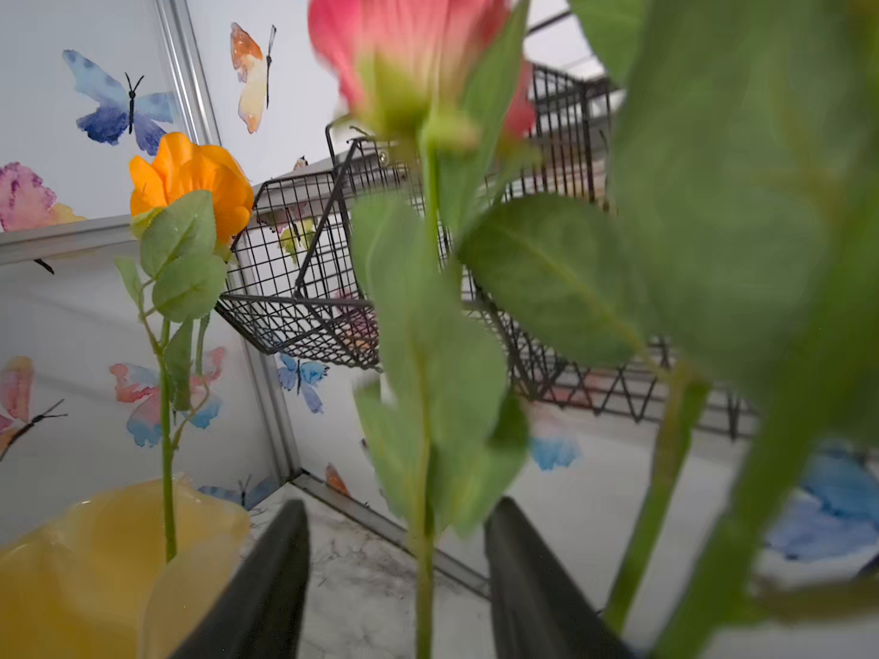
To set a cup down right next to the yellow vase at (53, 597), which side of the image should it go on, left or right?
Left

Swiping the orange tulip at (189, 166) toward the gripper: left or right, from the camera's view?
Right

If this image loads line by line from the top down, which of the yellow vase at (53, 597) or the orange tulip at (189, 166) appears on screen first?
The orange tulip

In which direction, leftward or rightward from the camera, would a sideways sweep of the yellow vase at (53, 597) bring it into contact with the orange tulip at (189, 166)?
Rightward

